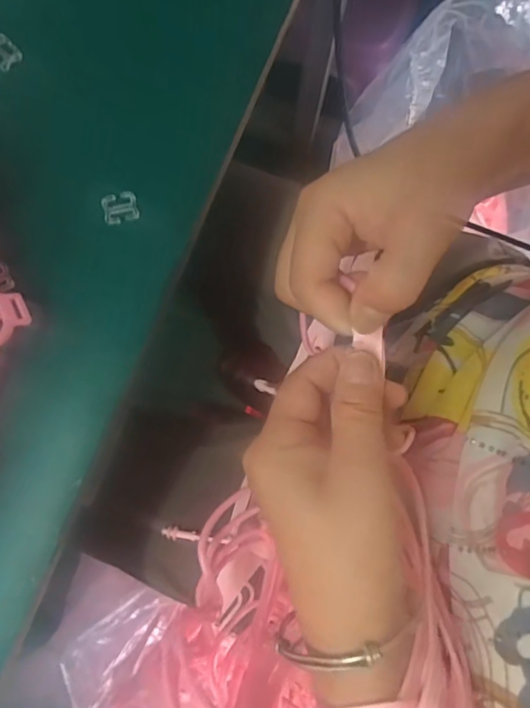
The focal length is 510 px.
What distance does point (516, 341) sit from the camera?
0.870 ft

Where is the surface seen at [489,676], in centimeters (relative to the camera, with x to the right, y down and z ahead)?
(9.6, 13.8, 22.5)

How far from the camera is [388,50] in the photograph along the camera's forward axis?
2.773 feet

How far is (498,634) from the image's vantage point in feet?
0.731

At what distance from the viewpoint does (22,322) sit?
0.257 m

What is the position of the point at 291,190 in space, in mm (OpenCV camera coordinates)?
(25, -159, 492)

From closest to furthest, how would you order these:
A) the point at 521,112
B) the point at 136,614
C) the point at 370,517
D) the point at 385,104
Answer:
the point at 370,517 < the point at 521,112 < the point at 136,614 < the point at 385,104

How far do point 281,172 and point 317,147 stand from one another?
0.261ft

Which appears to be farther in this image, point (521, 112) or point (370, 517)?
point (521, 112)

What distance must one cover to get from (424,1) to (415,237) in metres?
0.725

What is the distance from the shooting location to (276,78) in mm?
938

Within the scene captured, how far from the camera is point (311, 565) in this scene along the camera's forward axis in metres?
0.193

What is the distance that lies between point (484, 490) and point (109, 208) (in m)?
0.249

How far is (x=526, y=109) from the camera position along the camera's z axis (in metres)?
0.224

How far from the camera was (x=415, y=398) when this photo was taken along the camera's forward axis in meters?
0.327

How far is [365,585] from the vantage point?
19.3cm

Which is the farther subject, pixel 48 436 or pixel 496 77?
pixel 48 436

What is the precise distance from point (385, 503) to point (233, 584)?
0.241 metres

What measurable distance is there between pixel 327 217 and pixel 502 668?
7.99 inches

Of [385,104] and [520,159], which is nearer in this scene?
[520,159]

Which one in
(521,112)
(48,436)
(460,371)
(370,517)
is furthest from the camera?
(48,436)

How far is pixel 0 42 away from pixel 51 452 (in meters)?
0.693

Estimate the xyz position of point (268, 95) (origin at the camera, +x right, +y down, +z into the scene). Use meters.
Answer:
(0.006, -0.499, 0.970)
